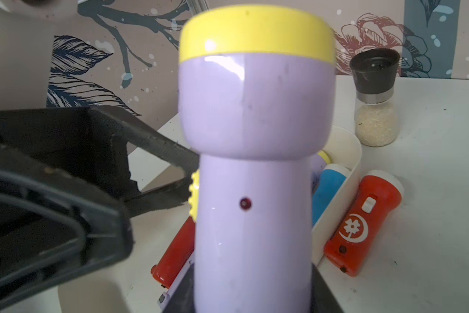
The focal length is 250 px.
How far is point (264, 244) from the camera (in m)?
0.062
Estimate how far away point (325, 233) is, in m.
0.267
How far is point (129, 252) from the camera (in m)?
0.074
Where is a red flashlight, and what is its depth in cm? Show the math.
Position in the image: (379, 196)
Edges: (336, 266), (391, 175)
Apparent size = sqrt((391 - 336)**2 + (266 - 175)**2) = 106 px
Real size ~ 11.8 cm
Distance from the camera = focal length * real size / apparent size = 250 * 11.8 / 106 = 27.8 cm
